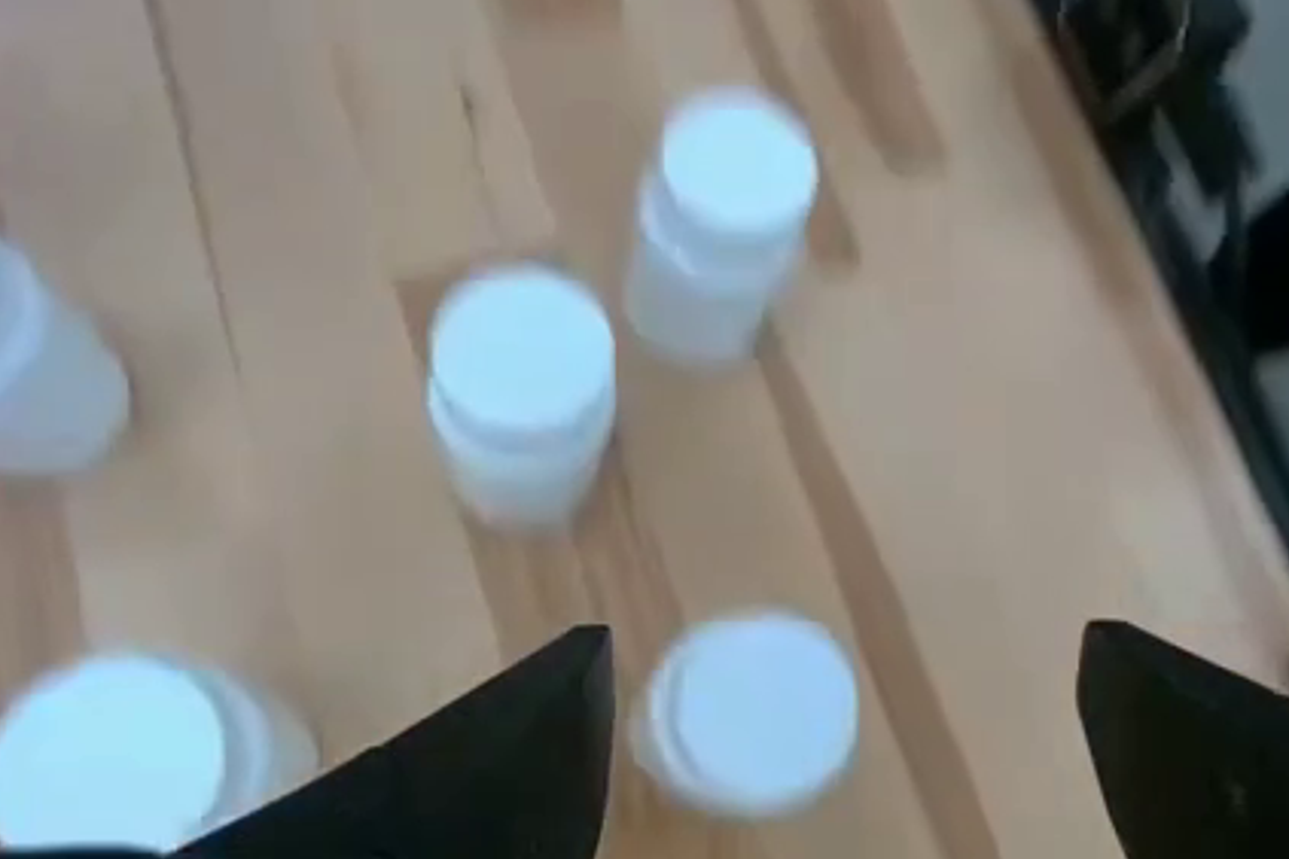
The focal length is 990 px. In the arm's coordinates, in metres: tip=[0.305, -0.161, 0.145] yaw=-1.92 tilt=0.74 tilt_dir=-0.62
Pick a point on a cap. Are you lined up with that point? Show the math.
Cap: at (108, 741)
Going straight down, the gripper lands at: (723, 749)
Offset right in the image: about -0.103 m
Offset up in the image: about -0.001 m
Image right, in the arm's axes = (cos(yaw), sin(yaw)) = (cos(-1.92), sin(-1.92)) = (-0.342, -0.940)
Image up, in the arm's axes = (-sin(yaw), cos(yaw)) = (0.940, -0.342)
Move = offset right * image right + offset up * image up = -0.103 * (-0.342, -0.940) + (-0.001) * (0.940, -0.342) = (0.034, 0.097) m
Goal = tip + move = (0.305, -0.161) + (0.034, 0.097) = (0.339, -0.064) m
Distance to move = sqrt(0.034^2 + 0.097^2) = 0.103 m
Lined up (within 0.02 m)? 0.103 >= 0.02, so no
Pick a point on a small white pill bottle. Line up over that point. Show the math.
Small white pill bottle: at (522, 394)
Going straight down, the gripper lands at: (723, 749)
Offset right in the image: about -0.041 m
Offset up in the image: about 0.066 m
Image right, in the arm's axes = (cos(yaw), sin(yaw)) = (cos(-1.92), sin(-1.92)) = (-0.342, -0.940)
Image up, in the arm's axes = (-sin(yaw), cos(yaw)) = (0.940, -0.342)
Move = offset right * image right + offset up * image up = -0.041 * (-0.342, -0.940) + 0.066 * (0.940, -0.342) = (0.076, 0.016) m
Goal = tip + move = (0.305, -0.161) + (0.076, 0.016) = (0.381, -0.145) m
Distance to move = sqrt(0.076^2 + 0.016^2) = 0.078 m
Already lined up (within 0.02 m)? 0.078 >= 0.02, so no
